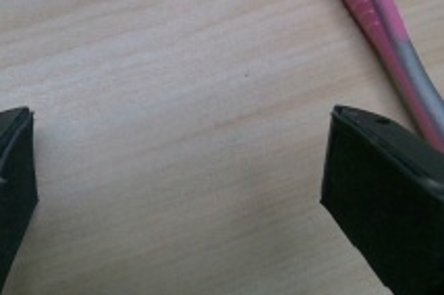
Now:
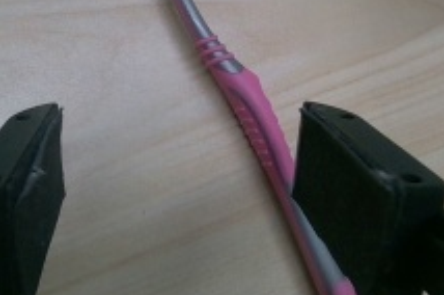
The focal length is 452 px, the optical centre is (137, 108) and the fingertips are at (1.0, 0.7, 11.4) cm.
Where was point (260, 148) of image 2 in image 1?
[364, 9]
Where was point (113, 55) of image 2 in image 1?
out of view
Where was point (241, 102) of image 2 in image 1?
out of view
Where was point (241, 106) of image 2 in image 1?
out of view
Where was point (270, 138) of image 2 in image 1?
out of view
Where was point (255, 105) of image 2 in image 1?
out of view
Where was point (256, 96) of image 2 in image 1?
out of view
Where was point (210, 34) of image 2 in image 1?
out of view
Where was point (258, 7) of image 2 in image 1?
out of view
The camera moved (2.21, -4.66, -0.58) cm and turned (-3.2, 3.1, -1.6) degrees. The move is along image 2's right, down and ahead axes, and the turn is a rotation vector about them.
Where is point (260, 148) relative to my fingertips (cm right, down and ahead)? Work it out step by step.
In image 1: (364, 9)
Lens distortion: small
Corrected for the turn = (364, 9) rotated by (3.2, -3.1, 1.6) degrees = (340, -9)
Disparity in y = -9 − 148 = -157 px
Pixels from centre = -9 − 108 = -117 px
Depth = (focal length × move down − pixels from centre × move ahead) / disparity = (452 × (-4.66) − (-117) × (-0.58)) / (-157) = (-2106.32 − 67.86) / (-157) = -2174.18 / (-157) = 13.8 cm
Right of the camera = (x − centre x) × depth / focal length = (260 − 137) × 13.8 / 452 = 3.8 cm
Down from the camera = (y − centre y) × depth / focal length = (148 − 108) × 13.8 / 452 = 1.2 cm
From the fingertips = (right, down, depth) − fingertips = (3.8, 1.2, 13.8) − (1.0, 0.7, 11.4) = (2.8, 0.5, 2.4) cm
Between the fingers? no
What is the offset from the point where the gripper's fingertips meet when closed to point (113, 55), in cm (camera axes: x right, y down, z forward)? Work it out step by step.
In image 1: out of view, so can't triangulate
Depth by eye ≈ 14.0 cm
Right of the camera = (x − centre x) × depth / focal length = (113 − 137) × 14.0 / 452 = -0.7 cm
Down from the camera = (y − centre y) × depth / focal length = (55 − 108) × 14.0 / 452 = -1.6 cm
From the fingertips = (right, down, depth) − fingertips = (-0.7, -1.6, 14.0) − (1.0, 0.7, 11.4) = (-1.7, -2.3, 2.6) cm
Between the fingers? no
